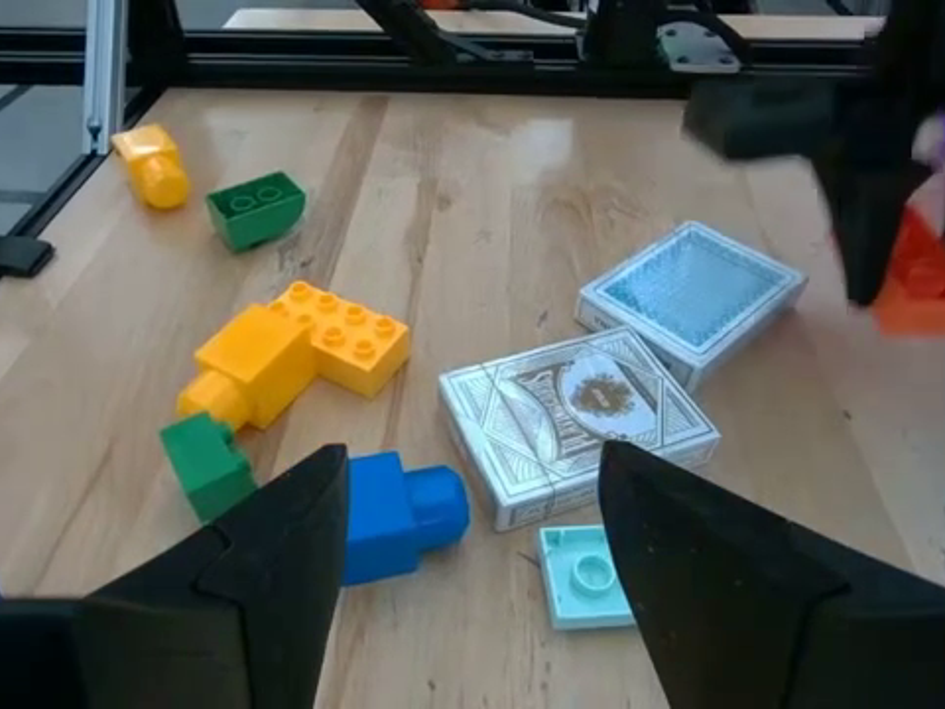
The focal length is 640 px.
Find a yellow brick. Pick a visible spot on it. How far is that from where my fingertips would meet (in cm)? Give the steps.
Where the fingertips would meet: at (474, 464), depth: about 10.9 cm
Yellow brick: at (361, 341), depth: about 27.3 cm
Forward = object depth - fingertip depth = 27.3 - 10.9 = 16.4 cm
Right of the fingertips: about -3.2 cm
Down from the fingertips: about -2.5 cm
Distance = sqrt(forward^2 + right^2 + down^2) = sqrt(16.4^2 + (-3.2)^2 + (-2.5)^2) = 16.9 cm
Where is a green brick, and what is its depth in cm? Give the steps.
Pixel: (207, 461)
Edges: (180, 479), (240, 449)
Span in the image = sqrt((240 - 180)^2 + (479 - 449)^2) = 67 px
True span: about 2.2 cm
Distance = focal length * true span / span in the image = 640 * 2.2 / 67 = 21.0 cm
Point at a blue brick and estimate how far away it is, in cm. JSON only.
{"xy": [410, 505], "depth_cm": 20.9}
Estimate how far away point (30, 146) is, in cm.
208.1
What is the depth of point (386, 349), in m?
0.273
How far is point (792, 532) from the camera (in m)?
0.071
